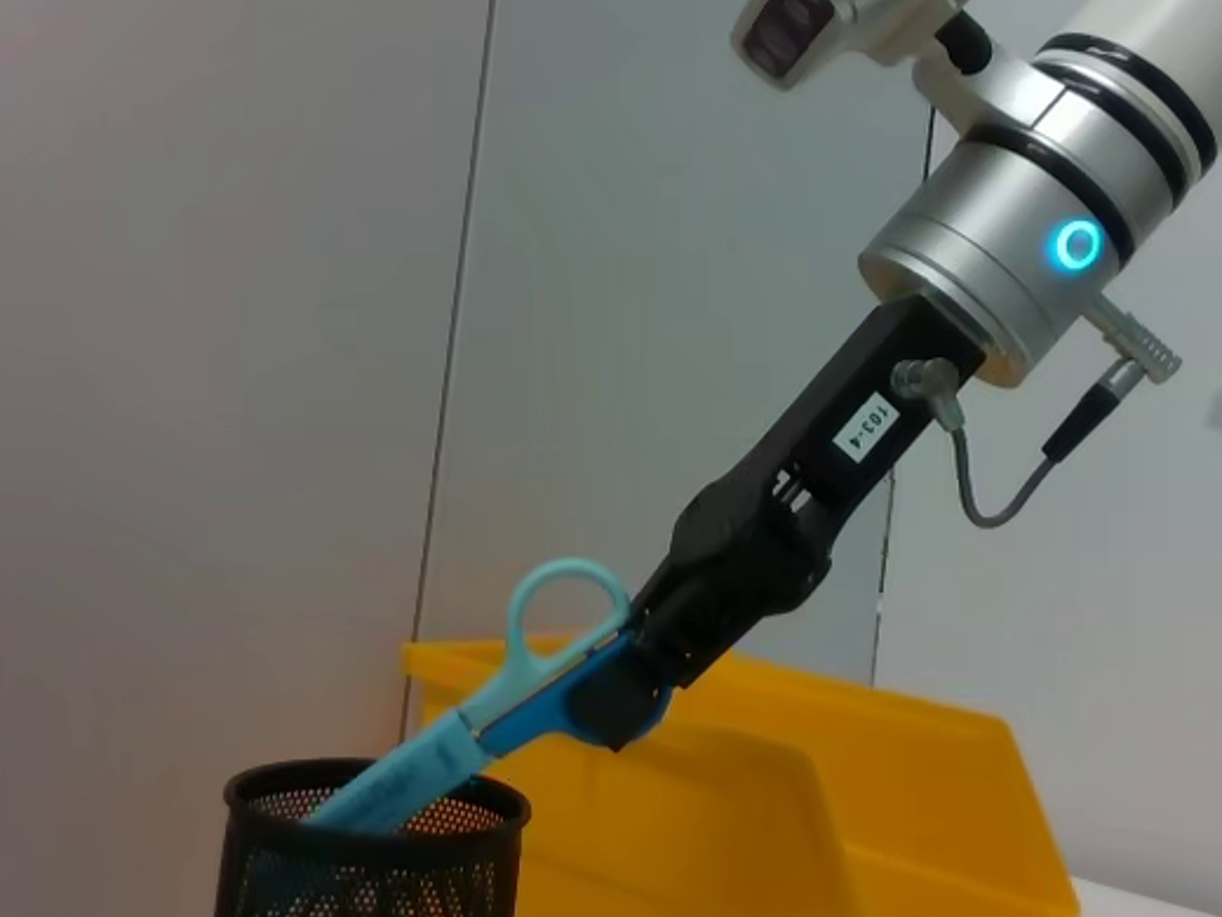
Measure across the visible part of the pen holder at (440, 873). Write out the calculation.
Physical size ≈ 7.4 cm
Edges: (224, 845), (520, 845)
Apparent size = 520 - 224 = 296 px
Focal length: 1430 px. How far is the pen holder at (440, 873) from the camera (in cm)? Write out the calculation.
Depth = focal length * physical size / apparent size = 1430 * 7.4 / 296 = 35.8 cm
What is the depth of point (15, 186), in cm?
44.0
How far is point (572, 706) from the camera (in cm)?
39.0
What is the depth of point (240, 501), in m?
0.513
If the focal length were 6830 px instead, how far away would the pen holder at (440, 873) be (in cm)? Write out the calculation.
Depth = focal length * physical size / apparent size = 6830 * 7.4 / 296 = 170.8 cm
